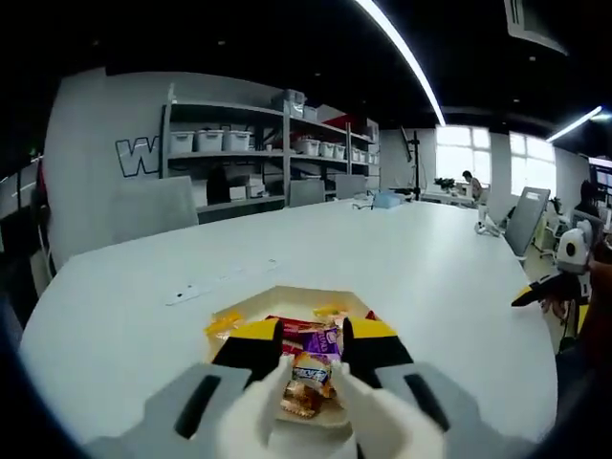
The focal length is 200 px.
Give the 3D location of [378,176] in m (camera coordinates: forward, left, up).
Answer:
(4.780, -1.732, 1.374)

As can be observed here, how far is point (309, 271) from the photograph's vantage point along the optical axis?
41.9 centimetres

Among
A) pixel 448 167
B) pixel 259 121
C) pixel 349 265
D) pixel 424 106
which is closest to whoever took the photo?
pixel 349 265

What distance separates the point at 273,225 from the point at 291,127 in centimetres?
261.3

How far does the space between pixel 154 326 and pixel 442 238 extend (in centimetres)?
80.2

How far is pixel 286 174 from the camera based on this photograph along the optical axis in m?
2.461

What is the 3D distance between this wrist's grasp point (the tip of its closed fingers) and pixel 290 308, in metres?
0.168

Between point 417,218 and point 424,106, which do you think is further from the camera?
point 424,106

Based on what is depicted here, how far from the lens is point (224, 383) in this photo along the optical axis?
0.047m

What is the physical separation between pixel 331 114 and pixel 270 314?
4.430 meters

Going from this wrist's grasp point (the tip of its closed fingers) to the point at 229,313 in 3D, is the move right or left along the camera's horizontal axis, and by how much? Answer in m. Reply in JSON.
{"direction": "left", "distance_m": 0.100}

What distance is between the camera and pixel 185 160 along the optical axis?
1.707 m

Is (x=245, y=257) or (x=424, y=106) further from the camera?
(x=424, y=106)

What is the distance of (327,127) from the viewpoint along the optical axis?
114.21 inches

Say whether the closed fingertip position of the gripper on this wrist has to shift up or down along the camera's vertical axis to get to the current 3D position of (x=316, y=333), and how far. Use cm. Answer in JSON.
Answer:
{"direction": "down", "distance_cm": 5.4}

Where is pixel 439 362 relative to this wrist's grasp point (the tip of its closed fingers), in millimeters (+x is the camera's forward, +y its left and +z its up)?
(34, -152, -102)

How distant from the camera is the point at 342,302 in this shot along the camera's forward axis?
0.267 m

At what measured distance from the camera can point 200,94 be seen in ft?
6.412

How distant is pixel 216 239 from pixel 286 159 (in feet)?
6.617

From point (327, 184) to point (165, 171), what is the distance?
285.7 cm

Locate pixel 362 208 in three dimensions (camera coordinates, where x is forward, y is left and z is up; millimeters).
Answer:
(1184, -320, 131)

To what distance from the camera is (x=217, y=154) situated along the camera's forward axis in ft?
5.854

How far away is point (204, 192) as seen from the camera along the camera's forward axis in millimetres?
2022

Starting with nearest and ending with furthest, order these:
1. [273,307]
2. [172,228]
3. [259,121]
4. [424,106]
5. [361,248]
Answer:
[273,307] < [361,248] < [172,228] < [259,121] < [424,106]

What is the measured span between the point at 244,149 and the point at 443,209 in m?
2.052

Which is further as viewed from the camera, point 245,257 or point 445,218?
point 445,218

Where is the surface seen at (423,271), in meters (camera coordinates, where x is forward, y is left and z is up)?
(0.385, -0.248, -0.089)
